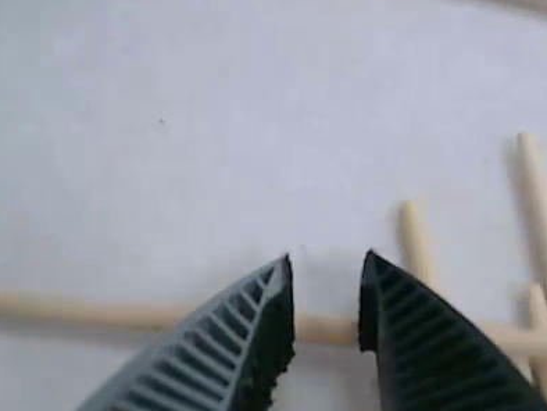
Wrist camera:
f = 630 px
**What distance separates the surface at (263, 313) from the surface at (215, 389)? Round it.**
Estimated: 0.02 m.

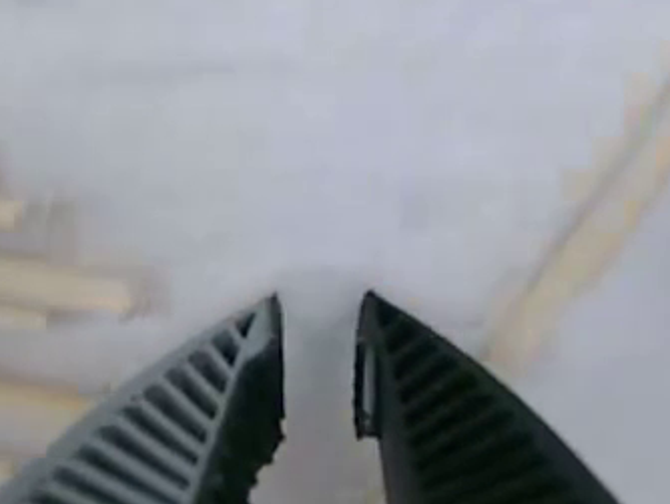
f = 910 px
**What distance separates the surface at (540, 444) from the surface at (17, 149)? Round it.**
Estimated: 0.08 m.

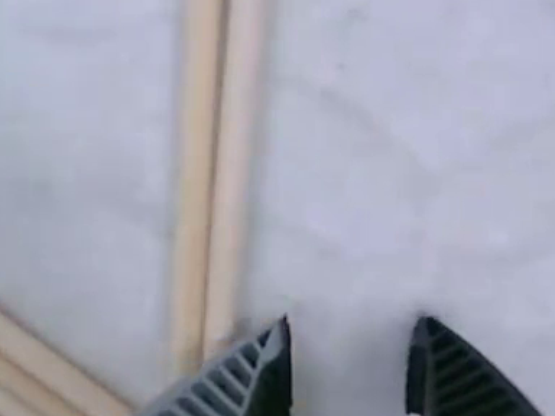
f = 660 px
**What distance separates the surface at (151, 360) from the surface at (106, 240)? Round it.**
Estimated: 0.03 m.

